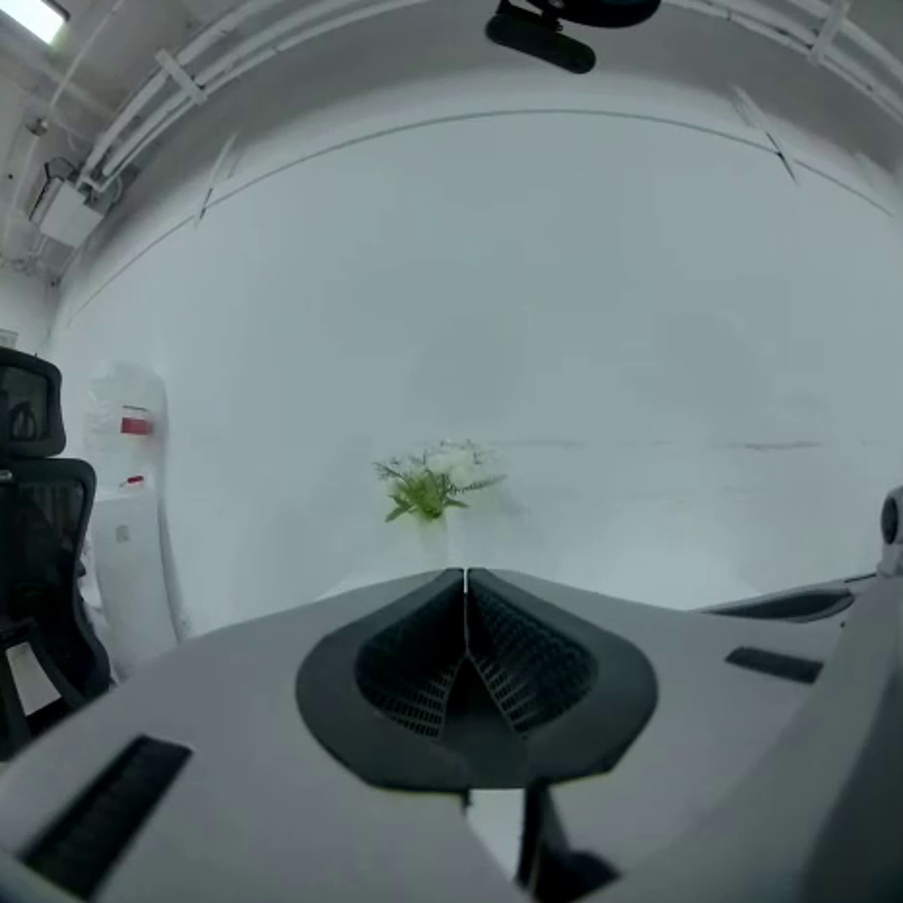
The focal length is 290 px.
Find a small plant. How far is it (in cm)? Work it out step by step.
Pixel: (424, 484)
Edges: (429, 450), (448, 507)
Span in pixels = sqrt((448 - 429)**2 + (507 - 450)**2) = 60 px
Actual span ~ 10.2 cm
Depth = focal length * actual span / span in pixels = 290 * 10.2 / 60 = 49.3 cm
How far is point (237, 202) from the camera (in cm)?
83.1
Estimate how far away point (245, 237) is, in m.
0.790
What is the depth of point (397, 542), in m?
0.612
